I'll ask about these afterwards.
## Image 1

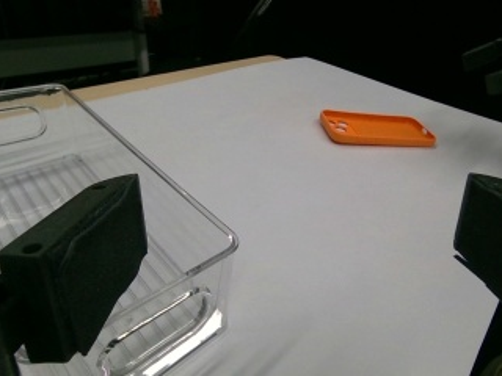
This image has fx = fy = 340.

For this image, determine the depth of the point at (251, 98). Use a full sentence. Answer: Measured from the camera, the point at (251, 98) is 53.1 centimetres away.
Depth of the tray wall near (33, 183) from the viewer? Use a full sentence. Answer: The tray wall near (33, 183) lies at roughly 31.8 centimetres from the camera.
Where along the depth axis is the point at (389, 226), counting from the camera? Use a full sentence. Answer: Looking through the camera, the point at (389, 226) is about 30.7 centimetres away.
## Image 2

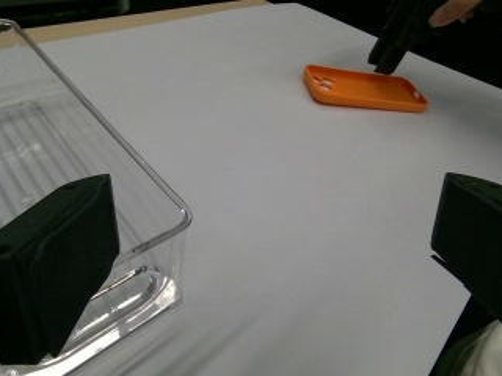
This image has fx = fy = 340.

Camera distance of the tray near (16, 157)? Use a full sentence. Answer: From the lens, the tray near (16, 157) is about 26.6 centimetres away.
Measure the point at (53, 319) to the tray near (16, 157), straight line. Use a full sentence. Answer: The straight-line distance between the point at (53, 319) and the tray near (16, 157) is 25.4 centimetres.
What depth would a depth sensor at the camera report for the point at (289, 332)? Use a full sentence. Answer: The point at (289, 332) lies at roughly 20.0 centimetres from the camera.
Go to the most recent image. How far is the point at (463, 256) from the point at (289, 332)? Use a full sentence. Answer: Measured point to point, the point at (463, 256) and the point at (289, 332) are 13.9 centimetres apart.
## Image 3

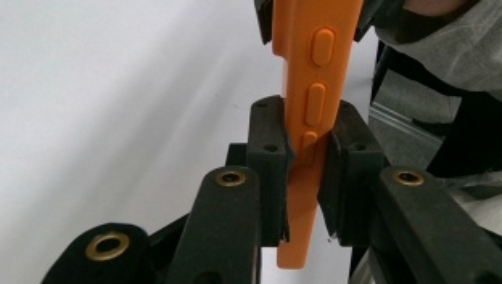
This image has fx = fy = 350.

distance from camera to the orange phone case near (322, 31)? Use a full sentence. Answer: The scene depth at the orange phone case near (322, 31) is 7.4 centimetres.
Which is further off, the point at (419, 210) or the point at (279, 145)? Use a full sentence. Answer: Ranking the point at (419, 210) and the point at (279, 145) by depth, the farther comes out as the point at (279, 145).
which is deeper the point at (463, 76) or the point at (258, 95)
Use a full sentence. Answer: Between the point at (463, 76) and the point at (258, 95), the one lying at greater depth is the point at (258, 95).
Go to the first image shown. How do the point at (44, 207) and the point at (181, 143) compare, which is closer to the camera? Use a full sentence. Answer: Comparing the point at (44, 207) with the point at (181, 143), the nearer to the camera is the point at (44, 207).
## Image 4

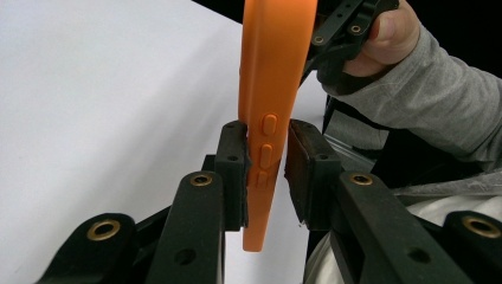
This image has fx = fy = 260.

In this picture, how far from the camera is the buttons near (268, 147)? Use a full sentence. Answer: The buttons near (268, 147) are at a depth of 9.7 centimetres.
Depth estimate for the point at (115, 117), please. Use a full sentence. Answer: Judging by eye, the point at (115, 117) is 26.6 centimetres from the camera.
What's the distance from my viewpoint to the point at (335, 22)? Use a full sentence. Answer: The distance between the lens and the point at (335, 22) is 15.0 centimetres.
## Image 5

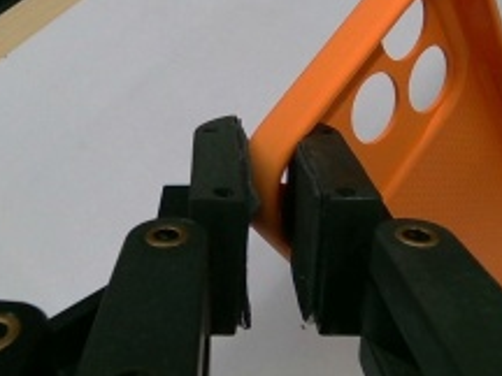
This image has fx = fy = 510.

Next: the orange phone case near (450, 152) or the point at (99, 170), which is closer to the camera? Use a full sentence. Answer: Comparing the orange phone case near (450, 152) with the point at (99, 170), the nearer to the camera is the orange phone case near (450, 152).
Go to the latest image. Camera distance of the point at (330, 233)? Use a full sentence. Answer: Judging by eye, the point at (330, 233) is 7.8 centimetres from the camera.
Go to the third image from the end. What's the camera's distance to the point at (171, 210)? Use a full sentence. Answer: In camera coordinates, the point at (171, 210) has a depth of 23.2 centimetres.
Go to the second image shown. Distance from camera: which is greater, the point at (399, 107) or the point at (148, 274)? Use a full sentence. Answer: Between the point at (399, 107) and the point at (148, 274), the more distant from the lens is the point at (399, 107).
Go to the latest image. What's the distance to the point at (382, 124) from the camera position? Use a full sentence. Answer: The camera is separated from the point at (382, 124) by 31.9 centimetres.
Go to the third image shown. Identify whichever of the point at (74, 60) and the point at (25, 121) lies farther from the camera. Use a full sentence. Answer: Between the point at (74, 60) and the point at (25, 121), the object deeper in the scene is the point at (74, 60).
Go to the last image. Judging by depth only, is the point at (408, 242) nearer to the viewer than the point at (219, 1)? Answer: yes
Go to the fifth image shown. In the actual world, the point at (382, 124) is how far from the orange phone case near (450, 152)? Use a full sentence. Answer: Measured in 3D, the distance from the point at (382, 124) to the orange phone case near (450, 152) is 19.3 centimetres.
